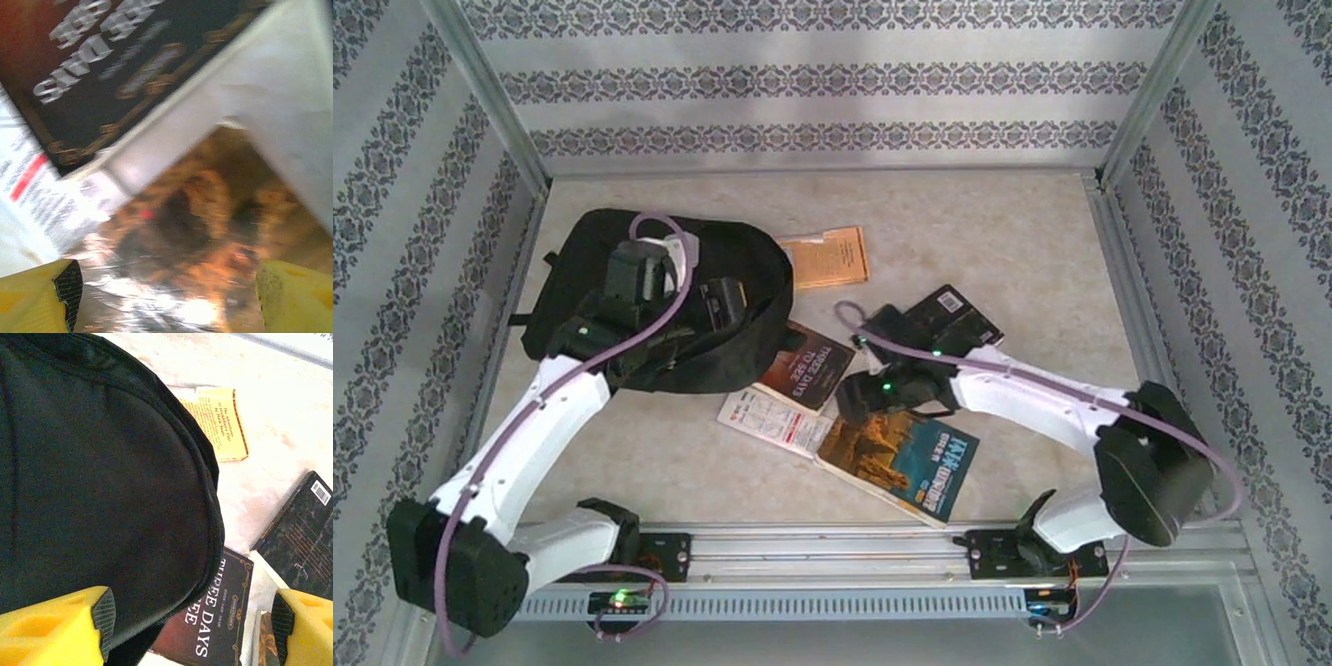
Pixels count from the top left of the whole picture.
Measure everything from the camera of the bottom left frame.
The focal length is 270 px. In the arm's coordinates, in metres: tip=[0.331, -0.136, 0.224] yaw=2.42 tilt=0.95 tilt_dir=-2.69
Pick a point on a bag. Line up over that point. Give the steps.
Bag: at (78, 471)
Going straight down, the gripper lands at: (90, 608)
Gap right in the picture: about -0.037 m
Gap up in the picture: about 0.106 m
Picture right, in the arm's axes = (cos(yaw), sin(yaw)) = (cos(2.42), sin(2.42)) = (-0.751, 0.661)
Picture up, in the arm's axes = (-sin(yaw), cos(yaw)) = (-0.661, -0.751)
Move = gap right * picture right + gap up * picture up = -0.037 * (-0.751, 0.661) + 0.106 * (-0.661, -0.751) = (-0.042, -0.104) m
Target = tip + move = (0.331, -0.136) + (-0.042, -0.104) = (0.289, -0.240) m
Distance to move = sqrt((-0.042)^2 + (-0.104)^2) = 0.112 m
Lined up before moving (within 0.02 m)? 0.112 >= 0.02, so no
